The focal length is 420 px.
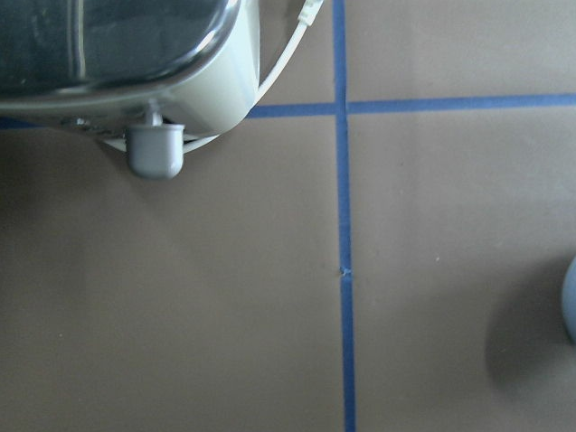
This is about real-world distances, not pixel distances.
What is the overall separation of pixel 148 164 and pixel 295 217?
0.162 m

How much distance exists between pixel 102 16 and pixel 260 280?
238mm

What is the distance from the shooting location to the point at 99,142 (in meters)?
0.340

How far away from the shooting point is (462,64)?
1.128 feet

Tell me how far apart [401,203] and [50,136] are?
0.956ft

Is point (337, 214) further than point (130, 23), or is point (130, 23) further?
point (337, 214)

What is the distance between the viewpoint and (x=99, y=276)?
34.7cm

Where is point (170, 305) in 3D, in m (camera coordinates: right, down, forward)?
(-0.098, 0.074, 0.350)

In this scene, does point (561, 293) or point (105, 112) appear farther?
point (561, 293)

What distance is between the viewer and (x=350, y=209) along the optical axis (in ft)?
1.145

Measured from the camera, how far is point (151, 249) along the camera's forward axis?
347mm

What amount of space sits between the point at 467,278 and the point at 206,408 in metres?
0.247

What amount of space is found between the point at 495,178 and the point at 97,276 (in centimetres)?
34.0

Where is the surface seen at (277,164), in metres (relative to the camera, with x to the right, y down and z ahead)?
(-0.009, -0.043, 0.345)

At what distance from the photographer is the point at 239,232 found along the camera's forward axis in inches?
13.69

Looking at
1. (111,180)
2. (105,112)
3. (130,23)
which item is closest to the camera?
(130,23)

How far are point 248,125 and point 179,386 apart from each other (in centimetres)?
22.6

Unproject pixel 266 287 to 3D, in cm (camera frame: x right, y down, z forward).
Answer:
(-1.8, 6.0, 35.1)

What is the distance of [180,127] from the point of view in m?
0.208

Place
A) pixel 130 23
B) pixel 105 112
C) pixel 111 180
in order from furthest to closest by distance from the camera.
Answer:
pixel 111 180, pixel 105 112, pixel 130 23

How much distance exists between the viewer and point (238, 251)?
1.144 feet

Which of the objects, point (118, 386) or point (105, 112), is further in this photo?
point (118, 386)

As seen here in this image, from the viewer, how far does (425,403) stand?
0.360m
